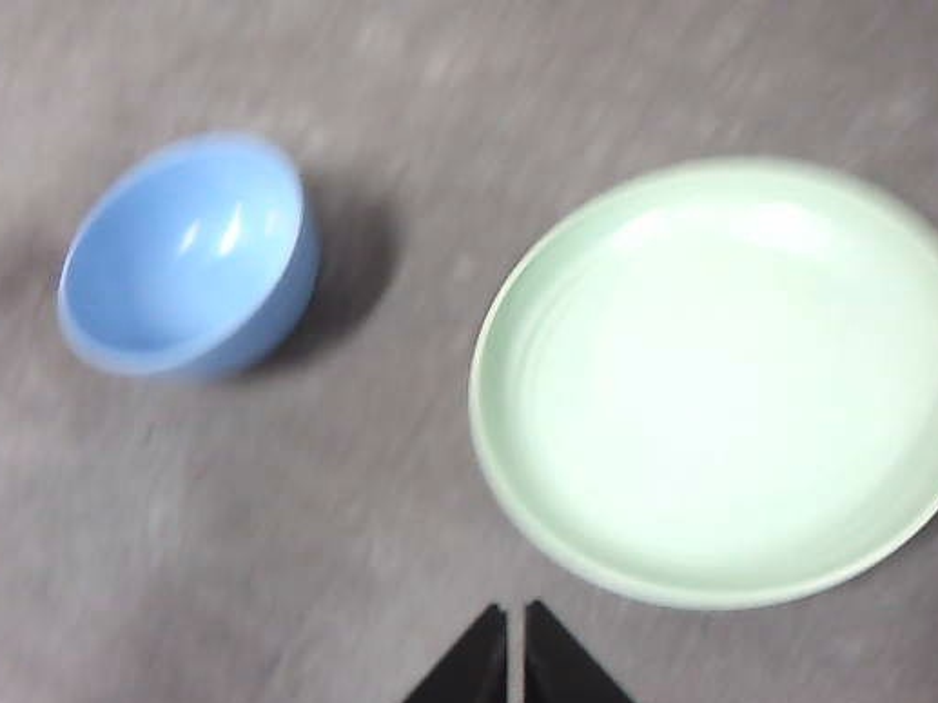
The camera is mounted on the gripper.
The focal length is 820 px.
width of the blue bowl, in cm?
13
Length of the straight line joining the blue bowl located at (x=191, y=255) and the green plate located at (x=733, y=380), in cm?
30
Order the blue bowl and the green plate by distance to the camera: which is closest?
green plate
